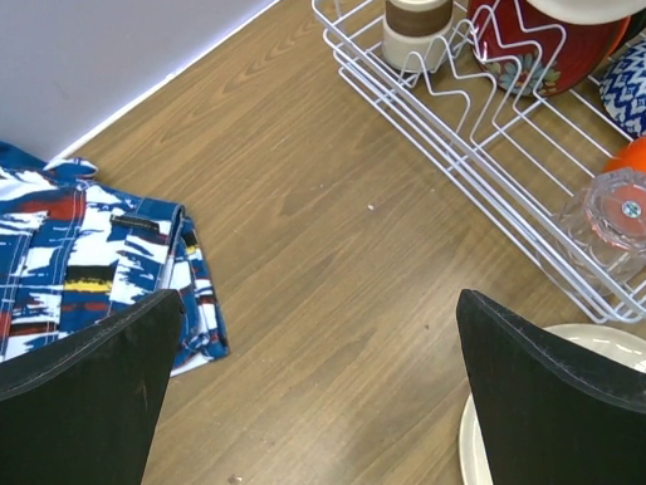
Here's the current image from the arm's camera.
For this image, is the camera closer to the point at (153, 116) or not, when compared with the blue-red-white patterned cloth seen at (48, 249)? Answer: nope
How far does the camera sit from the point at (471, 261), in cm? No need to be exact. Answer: about 46 cm
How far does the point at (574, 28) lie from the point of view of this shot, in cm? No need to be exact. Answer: about 45 cm
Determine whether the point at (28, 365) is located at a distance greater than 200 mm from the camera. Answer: nope
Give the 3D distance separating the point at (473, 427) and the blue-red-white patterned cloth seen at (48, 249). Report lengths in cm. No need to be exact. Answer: about 41 cm
